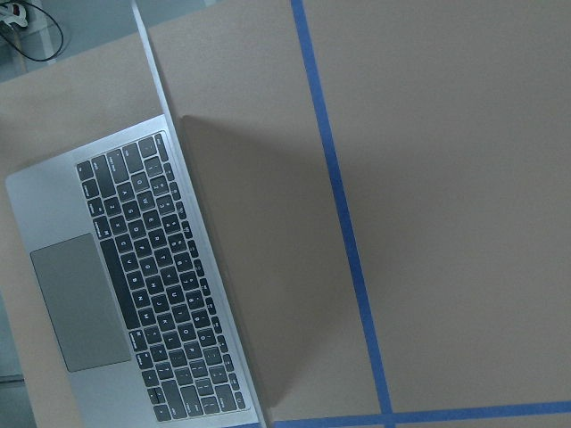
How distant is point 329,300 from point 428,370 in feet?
0.341

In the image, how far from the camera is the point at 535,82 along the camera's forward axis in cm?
31.9

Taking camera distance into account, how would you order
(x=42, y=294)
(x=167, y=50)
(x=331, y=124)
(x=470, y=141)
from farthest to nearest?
(x=42, y=294)
(x=167, y=50)
(x=331, y=124)
(x=470, y=141)

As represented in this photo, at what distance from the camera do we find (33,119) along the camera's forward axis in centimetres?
43.5

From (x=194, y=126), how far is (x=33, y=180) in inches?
7.42

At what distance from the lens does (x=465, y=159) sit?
0.337 m

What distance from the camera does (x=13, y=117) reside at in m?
0.440

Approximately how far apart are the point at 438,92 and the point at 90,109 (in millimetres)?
331

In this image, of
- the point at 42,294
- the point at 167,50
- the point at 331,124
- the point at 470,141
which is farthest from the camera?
the point at 42,294

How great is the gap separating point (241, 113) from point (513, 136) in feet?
0.754

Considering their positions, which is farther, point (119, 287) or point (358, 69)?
point (119, 287)

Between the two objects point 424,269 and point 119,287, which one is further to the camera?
point 119,287

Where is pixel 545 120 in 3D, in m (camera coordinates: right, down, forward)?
(0.201, -0.074, 0.320)

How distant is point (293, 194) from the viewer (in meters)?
0.377

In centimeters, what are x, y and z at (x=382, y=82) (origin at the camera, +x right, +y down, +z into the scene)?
(8.1, -11.2, 34.8)

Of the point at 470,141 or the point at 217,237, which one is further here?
the point at 217,237

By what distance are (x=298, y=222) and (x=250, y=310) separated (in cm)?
9.9

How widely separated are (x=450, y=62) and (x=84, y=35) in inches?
55.39

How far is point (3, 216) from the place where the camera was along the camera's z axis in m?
0.451

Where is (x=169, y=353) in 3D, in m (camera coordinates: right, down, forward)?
(-0.115, 0.136, 0.409)

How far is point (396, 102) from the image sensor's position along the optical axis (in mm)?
347

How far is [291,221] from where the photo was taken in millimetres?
380

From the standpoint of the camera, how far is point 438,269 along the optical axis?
1.154 ft
